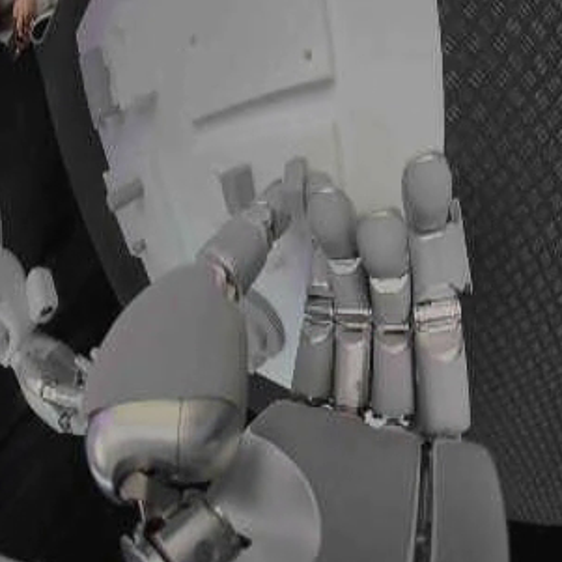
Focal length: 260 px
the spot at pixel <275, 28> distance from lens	4.0 in.
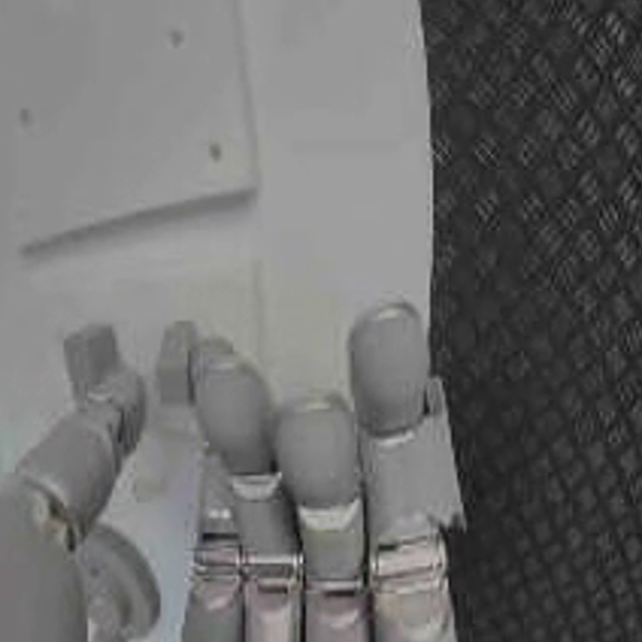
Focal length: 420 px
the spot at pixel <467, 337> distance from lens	5.0 in.
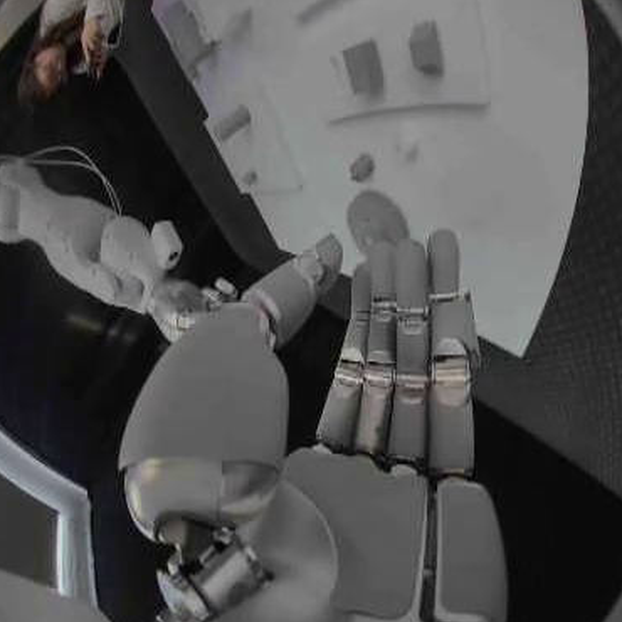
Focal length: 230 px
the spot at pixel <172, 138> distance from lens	15.9 in.
